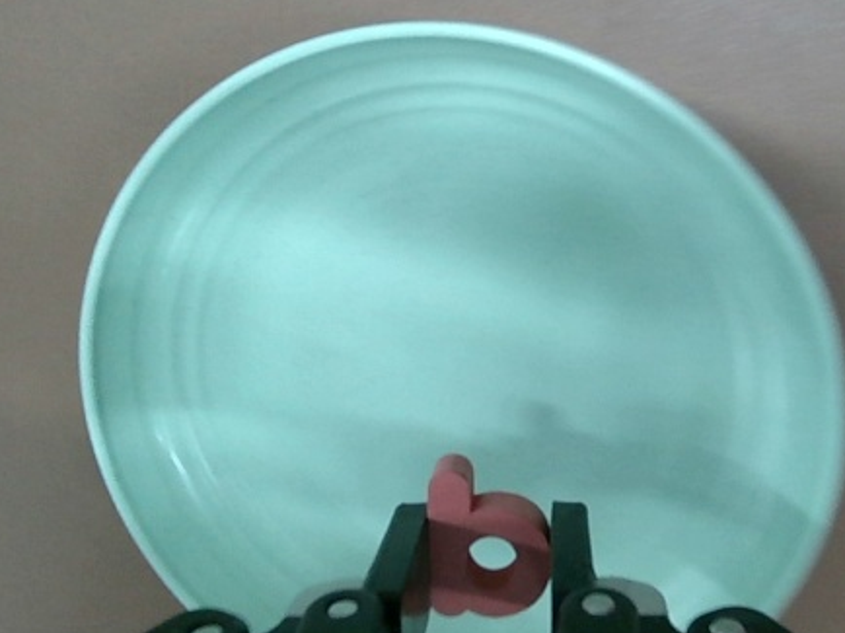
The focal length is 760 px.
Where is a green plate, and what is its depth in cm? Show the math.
Position in the image: (419, 242)
Edges: (82, 331), (833, 317)
Size in the image = sqrt((833 - 82)^2 + (331 - 317)^2) = 751 px
Actual size: about 19.0 cm
Distance from the camera = focal length * actual size / size in the image = 760 * 19.0 / 751 = 19.2 cm
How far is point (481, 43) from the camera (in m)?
0.169
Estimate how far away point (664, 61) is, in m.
0.189
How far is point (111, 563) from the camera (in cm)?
24.9
